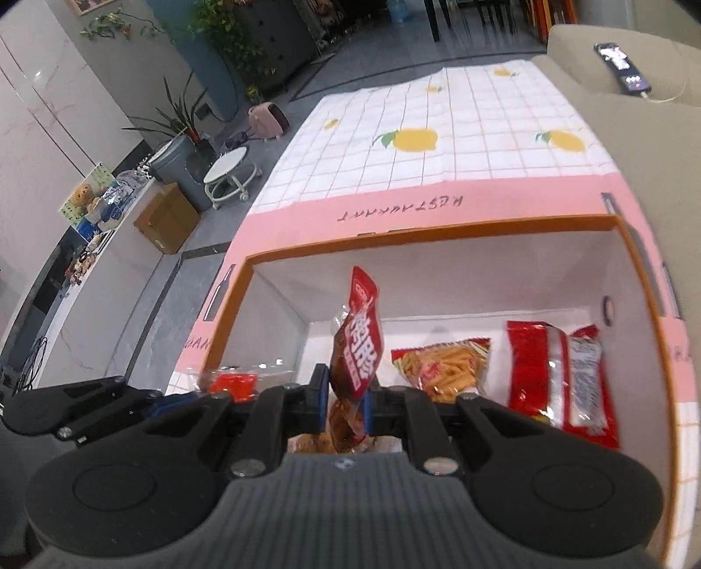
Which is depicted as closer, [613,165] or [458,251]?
[458,251]

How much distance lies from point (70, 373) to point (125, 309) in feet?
1.430

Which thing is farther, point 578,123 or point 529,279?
point 578,123

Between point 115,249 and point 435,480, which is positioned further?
point 115,249

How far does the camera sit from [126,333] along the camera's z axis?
1.303m

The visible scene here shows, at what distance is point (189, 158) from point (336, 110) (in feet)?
3.584

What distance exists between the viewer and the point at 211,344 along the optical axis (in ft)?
0.761

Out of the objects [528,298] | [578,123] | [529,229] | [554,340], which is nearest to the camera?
[529,229]

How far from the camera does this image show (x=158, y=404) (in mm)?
150

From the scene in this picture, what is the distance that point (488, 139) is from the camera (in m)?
0.424

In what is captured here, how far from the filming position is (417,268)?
0.244 meters

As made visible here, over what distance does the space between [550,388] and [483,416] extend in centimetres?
15.5

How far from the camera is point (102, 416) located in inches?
4.76

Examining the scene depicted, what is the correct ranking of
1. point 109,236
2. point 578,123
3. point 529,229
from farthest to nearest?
point 109,236, point 578,123, point 529,229

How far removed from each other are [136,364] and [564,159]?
1472mm

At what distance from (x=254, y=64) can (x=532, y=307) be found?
3.004 m

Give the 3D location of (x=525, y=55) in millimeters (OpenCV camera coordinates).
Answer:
(1221, -1646, 1536)

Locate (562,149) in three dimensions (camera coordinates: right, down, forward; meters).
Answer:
(0.306, -0.209, 0.359)

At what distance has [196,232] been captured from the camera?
1515mm

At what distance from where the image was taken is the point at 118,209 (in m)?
1.350

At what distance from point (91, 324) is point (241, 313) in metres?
1.406

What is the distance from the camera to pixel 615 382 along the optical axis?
0.173 meters

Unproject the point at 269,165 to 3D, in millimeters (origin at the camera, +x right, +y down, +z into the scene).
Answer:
(-409, -698, 1617)
